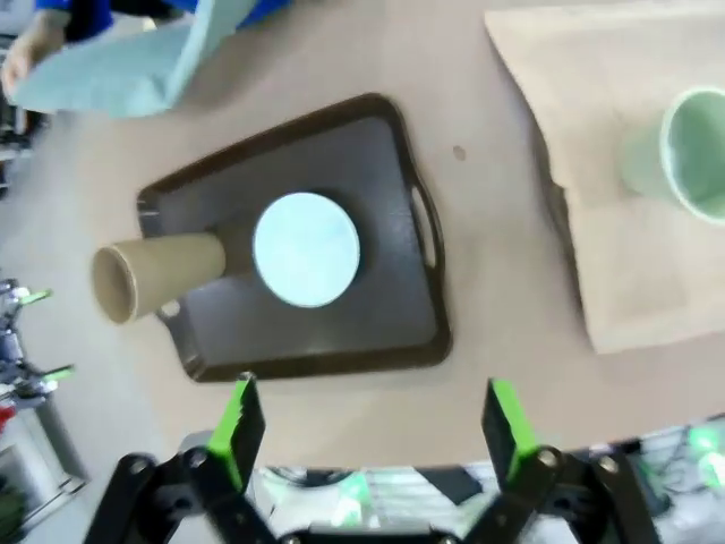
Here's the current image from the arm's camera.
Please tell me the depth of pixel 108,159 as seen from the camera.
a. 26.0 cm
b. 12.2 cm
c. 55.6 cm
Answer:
c.
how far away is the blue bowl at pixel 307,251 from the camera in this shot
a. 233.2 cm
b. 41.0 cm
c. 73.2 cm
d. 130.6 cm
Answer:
b.
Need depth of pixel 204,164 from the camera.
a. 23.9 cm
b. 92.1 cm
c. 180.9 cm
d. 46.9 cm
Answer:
d.
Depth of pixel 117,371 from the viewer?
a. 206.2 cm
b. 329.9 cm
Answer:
a.
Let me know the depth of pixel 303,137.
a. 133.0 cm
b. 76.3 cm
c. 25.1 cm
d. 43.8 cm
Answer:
d.
